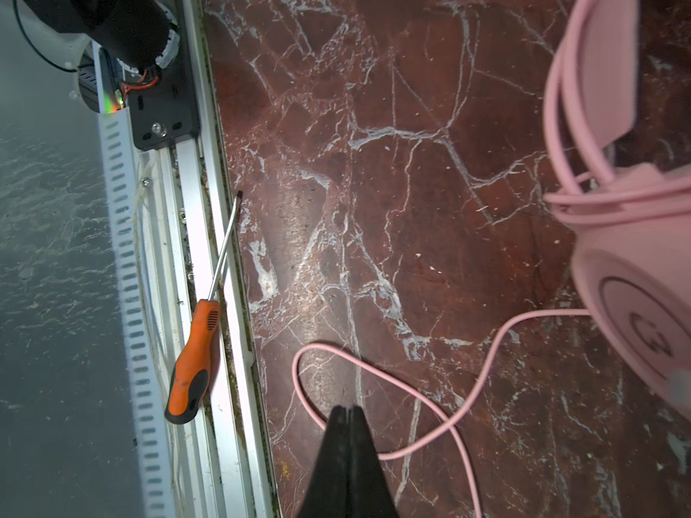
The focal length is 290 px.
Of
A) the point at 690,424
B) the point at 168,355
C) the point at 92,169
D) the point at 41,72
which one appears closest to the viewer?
the point at 690,424

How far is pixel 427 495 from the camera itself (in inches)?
9.29

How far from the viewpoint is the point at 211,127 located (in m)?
0.289

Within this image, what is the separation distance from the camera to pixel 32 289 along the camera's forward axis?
319 millimetres

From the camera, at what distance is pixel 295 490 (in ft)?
0.849

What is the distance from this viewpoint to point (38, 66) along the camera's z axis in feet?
1.092

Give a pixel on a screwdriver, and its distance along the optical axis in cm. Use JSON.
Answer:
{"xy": [194, 358], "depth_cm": 25.6}

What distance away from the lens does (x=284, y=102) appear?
0.275 metres

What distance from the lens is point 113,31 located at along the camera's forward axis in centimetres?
24.0

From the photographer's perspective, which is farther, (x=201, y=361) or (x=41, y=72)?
(x=41, y=72)

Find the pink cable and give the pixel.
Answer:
(552,314)

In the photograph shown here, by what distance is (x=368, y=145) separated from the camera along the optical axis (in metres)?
0.256

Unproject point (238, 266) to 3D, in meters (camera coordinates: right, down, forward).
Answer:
(-0.102, 0.007, 0.278)

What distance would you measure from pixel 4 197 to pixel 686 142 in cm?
65.0

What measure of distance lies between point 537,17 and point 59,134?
0.485m

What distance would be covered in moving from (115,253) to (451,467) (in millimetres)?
364

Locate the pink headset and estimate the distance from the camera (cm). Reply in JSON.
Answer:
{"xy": [656, 304], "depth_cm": 10.8}

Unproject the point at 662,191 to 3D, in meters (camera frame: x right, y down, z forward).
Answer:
(0.111, -0.022, 0.102)

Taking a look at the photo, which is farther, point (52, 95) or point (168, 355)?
point (52, 95)

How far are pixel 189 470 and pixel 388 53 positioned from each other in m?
0.401
